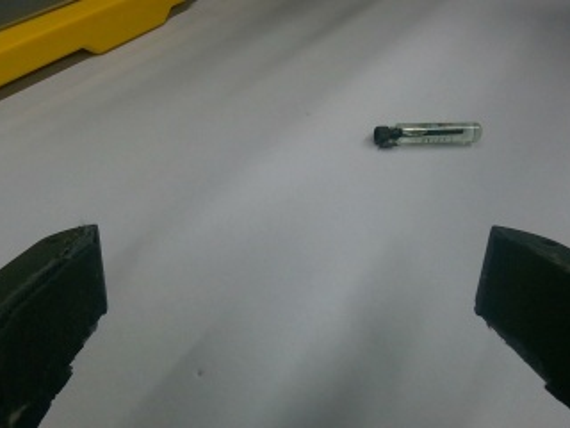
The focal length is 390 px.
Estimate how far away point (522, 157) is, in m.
0.190
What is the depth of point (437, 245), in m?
0.158
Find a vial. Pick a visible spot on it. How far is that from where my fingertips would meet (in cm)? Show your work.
Where the fingertips would meet: at (289, 239), depth ≈ 11.4 cm
Vial: at (407, 134), depth ≈ 18.4 cm
Ahead = object depth - fingertip depth = 18.4 - 11.4 = 7.0 cm
Right of the fingertips ≈ 6.2 cm
Down from the fingertips ≈ -4.5 cm
Straight-line distance = √(ahead² + right² + down²) = √(7.0² + 6.2² + (-4.5)²) = 10.4 cm
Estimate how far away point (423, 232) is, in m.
0.161
